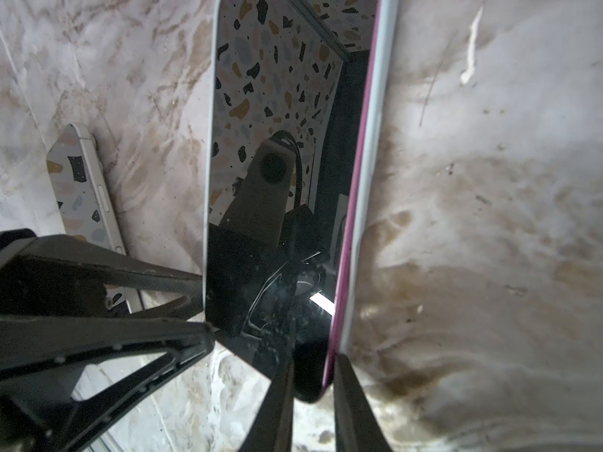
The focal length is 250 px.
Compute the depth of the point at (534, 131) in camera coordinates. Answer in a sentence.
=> From the viewpoint of this photo, the point at (534, 131) is 0.065m away.
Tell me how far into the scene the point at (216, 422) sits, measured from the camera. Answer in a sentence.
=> The distance between the camera and the point at (216, 422) comes out to 0.157m.
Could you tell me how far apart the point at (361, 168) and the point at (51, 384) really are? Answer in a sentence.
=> The point at (51, 384) lies at a distance from the point at (361, 168) of about 0.140m.
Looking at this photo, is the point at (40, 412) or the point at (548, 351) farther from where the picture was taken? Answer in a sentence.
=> Of the point at (40, 412) and the point at (548, 351), the one sitting further away is the point at (40, 412).
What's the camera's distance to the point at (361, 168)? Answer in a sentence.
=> The point at (361, 168) is at a depth of 0.085m.
